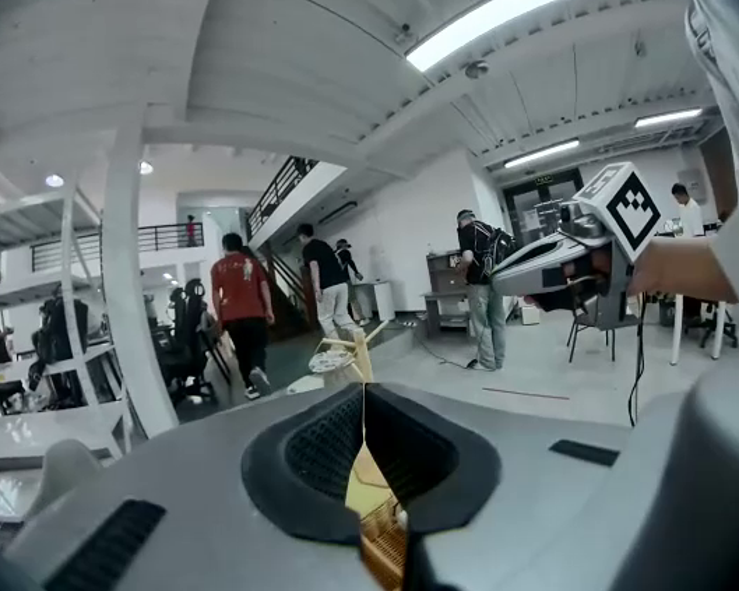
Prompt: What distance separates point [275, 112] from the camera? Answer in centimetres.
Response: It's roughly 148.0 cm from the lens.

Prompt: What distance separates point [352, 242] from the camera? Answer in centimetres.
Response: It's roughly 447.3 cm from the lens.

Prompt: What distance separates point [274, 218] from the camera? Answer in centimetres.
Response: It's roughly 426.1 cm from the lens.

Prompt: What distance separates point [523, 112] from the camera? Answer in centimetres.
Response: It's roughly 179.5 cm from the lens.

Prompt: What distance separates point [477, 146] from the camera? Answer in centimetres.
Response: It's roughly 267.8 cm from the lens.

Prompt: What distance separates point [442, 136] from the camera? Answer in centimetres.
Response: It's roughly 237.1 cm from the lens.

